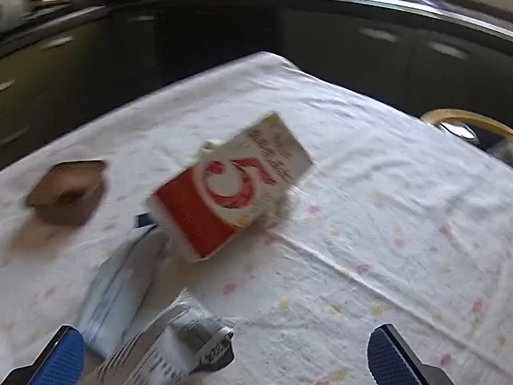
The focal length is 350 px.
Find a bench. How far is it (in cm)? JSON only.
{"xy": [397, 287], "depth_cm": 20.7}
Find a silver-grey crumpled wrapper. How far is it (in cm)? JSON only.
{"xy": [155, 373], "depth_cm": 15.8}
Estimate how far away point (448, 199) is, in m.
0.26
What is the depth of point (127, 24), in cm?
131.2
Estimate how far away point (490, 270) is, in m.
0.20
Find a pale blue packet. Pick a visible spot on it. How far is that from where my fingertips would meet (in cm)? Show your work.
Where the fingertips would meet: at (219, 326), depth ≈ 13.1 cm
Pale blue packet: at (121, 299), depth ≈ 20.1 cm
Ahead = object depth - fingertip depth = 20.1 - 13.1 = 7.0 cm
Right of the fingertips ≈ -5.8 cm
Down from the fingertips ≈ 0.3 cm
Distance = √(ahead² + right² + down²) = √(7.0² + (-5.8)² + 0.3²) = 9.1 cm
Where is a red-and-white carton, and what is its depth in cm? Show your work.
Pixel: (230, 195)
Opposite edges: (203, 151), (256, 221)
Size in pixels = √((256 - 203)² + (221 - 151)²) = 88 px
Physical size ≈ 5.6 cm
Depth = focal length × physical size / size in pixels = 350 × 5.6 / 88 = 22.3 cm
